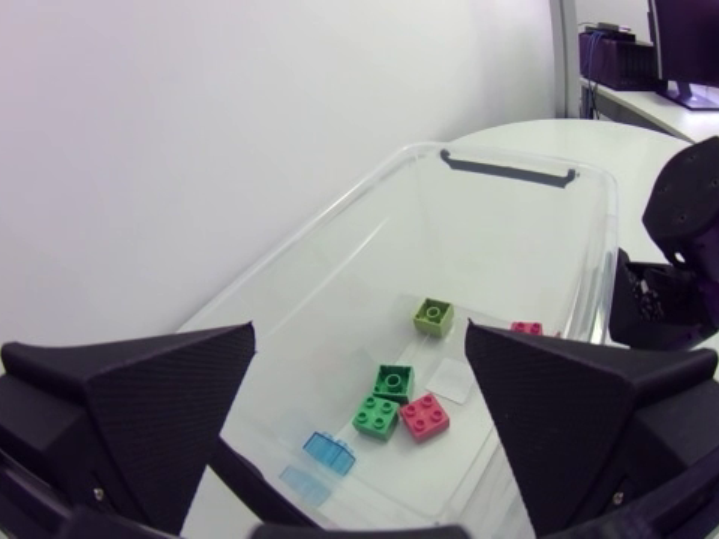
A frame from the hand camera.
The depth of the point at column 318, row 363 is 24.7 cm.
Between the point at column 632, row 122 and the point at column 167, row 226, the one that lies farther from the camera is the point at column 632, row 122.
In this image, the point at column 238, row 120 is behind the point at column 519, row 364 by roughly 33.0 cm.
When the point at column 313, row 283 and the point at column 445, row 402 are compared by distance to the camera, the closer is the point at column 313, row 283.
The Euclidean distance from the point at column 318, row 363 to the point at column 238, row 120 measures 33.8 cm.
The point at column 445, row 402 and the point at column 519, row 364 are 23.7 cm apart.
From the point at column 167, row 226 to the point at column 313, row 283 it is 27.9 cm.
